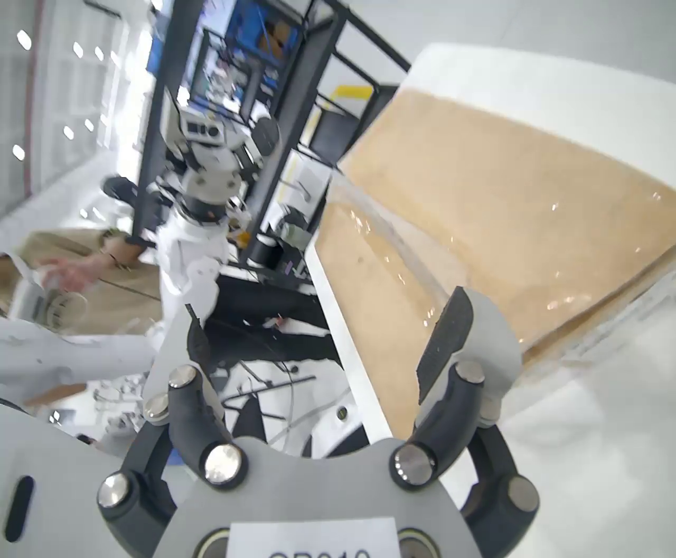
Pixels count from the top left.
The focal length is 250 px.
how much farther is the spot at x=171, y=53 compared to the spot at x=563, y=91
Answer in cm. -> ~22.3 centimetres
Looking at this photo, what's the depth of the box at x=476, y=210 in cm? -> ~18.9 centimetres
what depth is the spot at x=277, y=117 at
Answer in cm. -> ~87.2 centimetres
Which object, the spot at x=92, y=256 or the spot at x=412, y=126, has more distance to the camera? -> the spot at x=92, y=256
Tell me the distance between the spot at x=482, y=155 and the box at x=476, y=210. Answer in cm. -> ~4.7 centimetres
I want to know how far the spot at x=563, y=91 is from the spot at x=488, y=247. Answer in cm. -> ~29.8 centimetres
How far is the spot at x=488, y=247 from where the picture was taken in cm? -> ~17.5 centimetres
